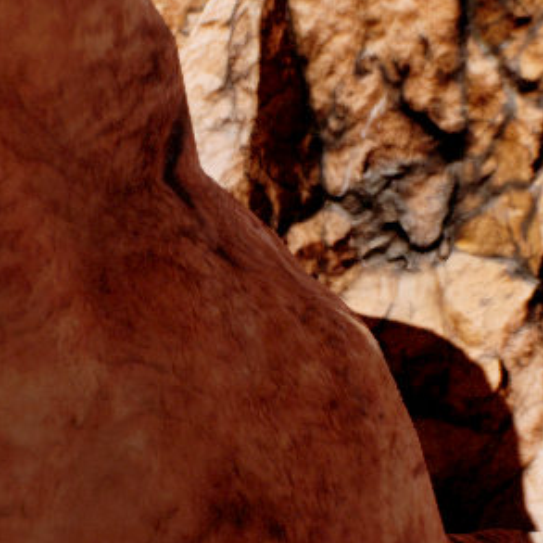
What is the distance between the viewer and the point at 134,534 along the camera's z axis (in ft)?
7.19

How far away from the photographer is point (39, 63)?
7.41 feet

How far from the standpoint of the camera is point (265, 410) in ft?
10.6

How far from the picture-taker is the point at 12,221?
2.06 m

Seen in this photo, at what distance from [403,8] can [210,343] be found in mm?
17413

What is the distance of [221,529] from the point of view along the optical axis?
98.0 inches

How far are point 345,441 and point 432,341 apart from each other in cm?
1483

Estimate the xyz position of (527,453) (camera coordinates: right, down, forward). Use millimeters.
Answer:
(6728, 4870, 15718)

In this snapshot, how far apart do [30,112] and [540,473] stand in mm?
16575

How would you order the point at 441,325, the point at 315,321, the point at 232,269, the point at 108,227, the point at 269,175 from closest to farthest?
the point at 108,227 → the point at 232,269 → the point at 315,321 → the point at 441,325 → the point at 269,175

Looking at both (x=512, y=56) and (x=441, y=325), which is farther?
(x=441, y=325)

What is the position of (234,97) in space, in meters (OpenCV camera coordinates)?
(-1.21, -5.24, 18.97)

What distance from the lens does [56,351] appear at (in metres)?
2.17

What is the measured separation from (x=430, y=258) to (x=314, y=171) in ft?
15.7

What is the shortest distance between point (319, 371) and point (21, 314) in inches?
92.4

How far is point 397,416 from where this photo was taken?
475cm

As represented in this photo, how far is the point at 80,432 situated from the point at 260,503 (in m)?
1.06

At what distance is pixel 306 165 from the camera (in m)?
20.4

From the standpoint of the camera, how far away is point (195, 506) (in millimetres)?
2422

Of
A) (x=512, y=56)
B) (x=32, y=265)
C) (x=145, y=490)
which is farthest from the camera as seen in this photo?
(x=512, y=56)

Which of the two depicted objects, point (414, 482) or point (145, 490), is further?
point (414, 482)

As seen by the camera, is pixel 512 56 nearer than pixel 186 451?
No

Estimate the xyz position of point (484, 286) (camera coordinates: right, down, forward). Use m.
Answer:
(6.21, 0.54, 17.98)
